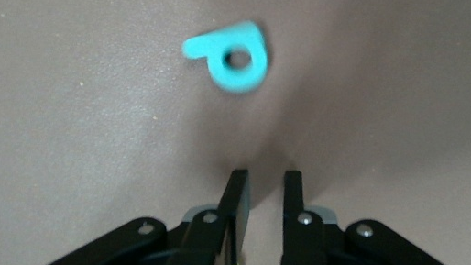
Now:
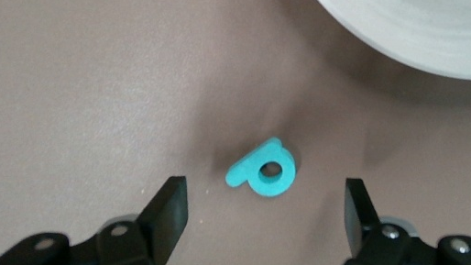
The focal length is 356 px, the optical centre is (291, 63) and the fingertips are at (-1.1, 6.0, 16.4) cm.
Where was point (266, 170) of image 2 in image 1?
[233, 60]
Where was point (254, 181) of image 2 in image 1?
[215, 63]
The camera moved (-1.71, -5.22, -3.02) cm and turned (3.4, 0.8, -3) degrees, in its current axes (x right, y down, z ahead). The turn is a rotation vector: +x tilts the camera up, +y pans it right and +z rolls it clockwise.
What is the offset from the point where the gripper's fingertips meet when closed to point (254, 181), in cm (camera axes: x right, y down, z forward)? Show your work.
Match in image 1: (215, 63)
Lens distortion: small
Without the rotation = (215, 63) rotated by (-3.4, -0.8, 3) degrees = (209, 80)
Parallax in y = 80 - 181 = -101 px
Pixels from centre = 80 - 63 = 17 px
Depth = (focal length * move down - pixels from centre * move ahead) / parallax = (356 * (-5.22) - 17 * (-3.02)) / (-101) = (-1858.32 - (-51.34)) / (-101) = -1806.98 / (-101) = 17.9 cm
Right of the camera = (x - centre x) * depth / focal length = (254 - 291) * 17.9 / 356 = -1.9 cm
Down from the camera = (y - centre y) * depth / focal length = (181 - 63) * 17.9 / 356 = 5.9 cm
Offset = (right, down, depth) - fingertips = (-1.9, 5.9, 17.9) - (-1.1, 6.0, 16.4) = (-0.8, -0.1, 1.5) cm
Between the fingers? no
